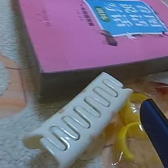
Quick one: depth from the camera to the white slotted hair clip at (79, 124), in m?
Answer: 0.101 metres
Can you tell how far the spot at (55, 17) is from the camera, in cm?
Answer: 21.1 centimetres
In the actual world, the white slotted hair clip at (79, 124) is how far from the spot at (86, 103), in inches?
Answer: 0.6 inches
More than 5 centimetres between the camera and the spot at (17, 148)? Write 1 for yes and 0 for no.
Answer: 1
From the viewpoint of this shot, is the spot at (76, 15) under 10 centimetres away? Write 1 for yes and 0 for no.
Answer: 0
